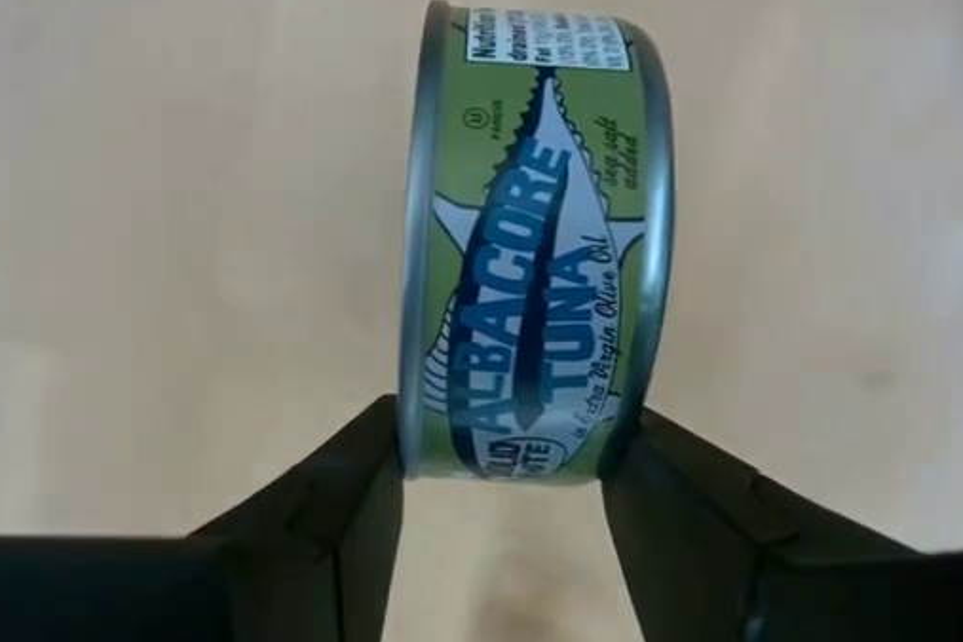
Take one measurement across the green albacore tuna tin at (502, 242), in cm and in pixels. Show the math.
Actual size ~ 3.4 cm
Endpoints: (407, 238), (668, 250)
Size in the image = sqrt((668 - 407)**2 + (250 - 238)**2) = 261 px
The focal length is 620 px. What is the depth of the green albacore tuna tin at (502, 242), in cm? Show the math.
Depth = focal length * actual size / size in the image = 620 * 3.4 / 261 = 8.1 cm
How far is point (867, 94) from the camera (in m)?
0.16
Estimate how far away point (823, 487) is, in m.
0.17
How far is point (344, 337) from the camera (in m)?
0.18
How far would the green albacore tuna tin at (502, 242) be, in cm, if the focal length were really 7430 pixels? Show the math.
Depth = focal length * actual size / size in the image = 7430 * 3.4 / 261 = 96.8 cm
